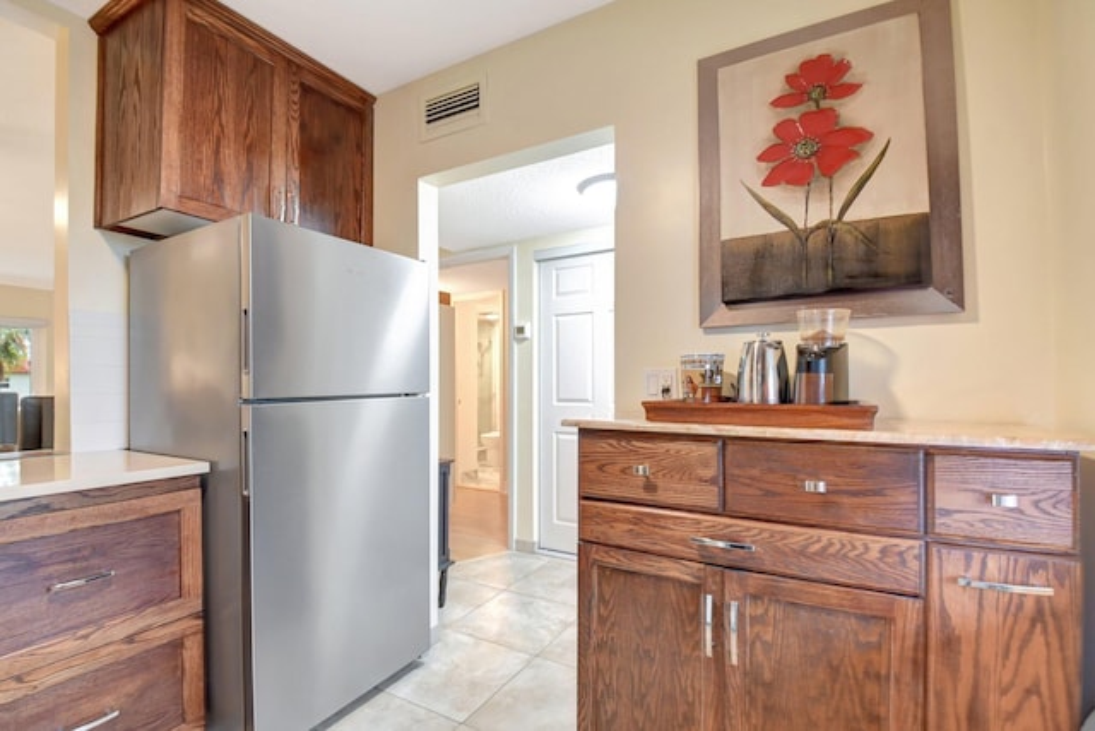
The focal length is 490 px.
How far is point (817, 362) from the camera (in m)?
1.205
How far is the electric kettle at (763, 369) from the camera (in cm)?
127.5
